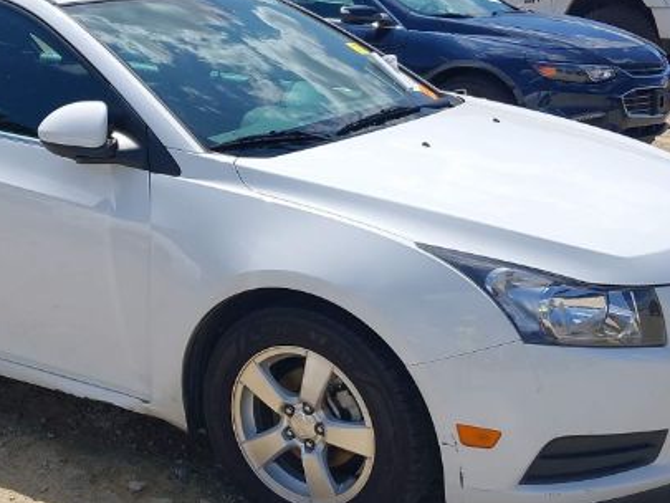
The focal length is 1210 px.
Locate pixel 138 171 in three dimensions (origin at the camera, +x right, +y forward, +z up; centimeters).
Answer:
(-63, 384, 26)

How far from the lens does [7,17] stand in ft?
13.9

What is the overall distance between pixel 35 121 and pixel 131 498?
1.33 m

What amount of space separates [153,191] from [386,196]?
76cm

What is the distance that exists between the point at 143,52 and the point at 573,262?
1662mm

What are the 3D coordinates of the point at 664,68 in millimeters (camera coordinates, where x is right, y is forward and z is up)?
(2409, 9118, 1345)

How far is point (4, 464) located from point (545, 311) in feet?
6.64

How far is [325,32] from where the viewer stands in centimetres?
500

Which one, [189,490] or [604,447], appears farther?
[189,490]

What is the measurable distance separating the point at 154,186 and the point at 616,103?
5.53 metres

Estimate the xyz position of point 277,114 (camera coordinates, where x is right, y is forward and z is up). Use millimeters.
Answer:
(-201, 4153, 470)

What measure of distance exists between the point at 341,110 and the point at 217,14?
66 cm

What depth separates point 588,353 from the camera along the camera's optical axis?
3.33m

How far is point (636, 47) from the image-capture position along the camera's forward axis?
9.10 meters

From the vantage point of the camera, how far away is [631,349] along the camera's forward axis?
3.38m

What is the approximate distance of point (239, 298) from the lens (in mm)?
3653

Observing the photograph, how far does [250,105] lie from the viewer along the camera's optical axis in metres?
4.13

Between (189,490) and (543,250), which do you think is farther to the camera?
(189,490)

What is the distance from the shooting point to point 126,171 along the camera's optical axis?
3860 millimetres

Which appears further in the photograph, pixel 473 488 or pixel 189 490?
pixel 189 490

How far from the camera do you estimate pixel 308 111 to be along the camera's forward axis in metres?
4.28
